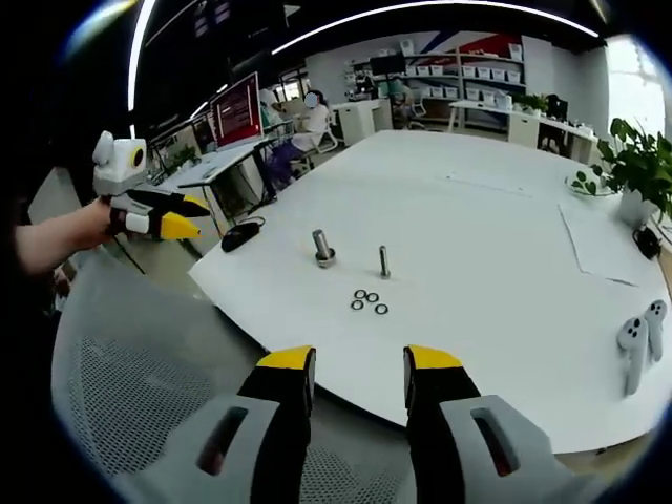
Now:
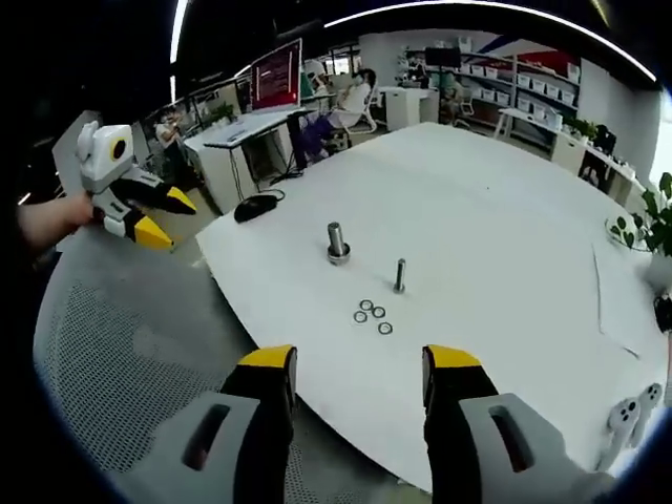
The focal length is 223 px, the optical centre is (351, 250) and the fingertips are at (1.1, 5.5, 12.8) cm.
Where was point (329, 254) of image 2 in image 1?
[317, 260]
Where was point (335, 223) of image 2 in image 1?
[318, 230]
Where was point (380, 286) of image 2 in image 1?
[368, 276]
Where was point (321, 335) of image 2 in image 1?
[326, 328]
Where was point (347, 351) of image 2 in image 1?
[352, 336]
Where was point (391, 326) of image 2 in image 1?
[386, 306]
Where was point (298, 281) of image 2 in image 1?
[294, 289]
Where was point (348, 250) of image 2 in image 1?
[333, 253]
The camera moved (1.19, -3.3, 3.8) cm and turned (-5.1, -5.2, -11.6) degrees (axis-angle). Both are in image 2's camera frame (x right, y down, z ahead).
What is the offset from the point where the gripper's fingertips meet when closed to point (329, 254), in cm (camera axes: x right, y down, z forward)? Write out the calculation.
Same point in image 1: (317, 260)
Lens distortion: small
With the camera's turn undone = (317, 260) rotated by (5.1, 5.2, 11.6) degrees = (338, 235)
Parallax in y = 235 - 254 = -19 px
Pixels from centre = 235 - 250 = -15 px
Depth = (focal length × move down - pixels from centre × move ahead) / parallax = (223 × (-3.3) - (-15) × 3.8) / (-19) = (-735.9 - (-57)) / (-19) = -678.9 / (-19) = 35.7 cm
Right of the camera = (x - centre x) × depth / focal length = (329 - 351) × 35.7 / 223 = -3.5 cm
Down from the camera = (y - centre y) × depth / focal length = (254 - 250) × 35.7 / 223 = 0.6 cm
Offset = (right, down, depth) - fingertips = (-3.5, 0.6, 35.7) - (1.1, 5.5, 12.8) = (-4.6, -4.9, 22.9) cm
Is that point where the fingertips would close? no
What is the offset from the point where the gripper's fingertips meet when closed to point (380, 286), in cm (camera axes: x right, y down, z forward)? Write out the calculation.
Same point in image 1: (368, 276)
Lens distortion: small
With the camera's turn undone = (368, 276) rotated by (5.1, 5.2, 11.6) degrees = (385, 261)
Parallax in y = 261 - 286 = -25 px
Pixels from centre = 261 - 250 = 11 px
Depth = (focal length × move down - pixels from centre × move ahead) / parallax = (223 × (-3.3) - 11 × 3.8) / (-25) = (-735.9 - 41.8) / (-25) = -777.7 / (-25) = 31.1 cm
Right of the camera = (x - centre x) × depth / focal length = (380 - 351) × 31.1 / 223 = 4.0 cm
Down from the camera = (y - centre y) × depth / focal length = (286 - 250) × 31.1 / 223 = 5.0 cm
Offset = (right, down, depth) - fingertips = (4.0, 5.0, 31.1) - (1.1, 5.5, 12.8) = (2.9, -0.5, 18.3) cm
Is that point where the fingertips would close? no
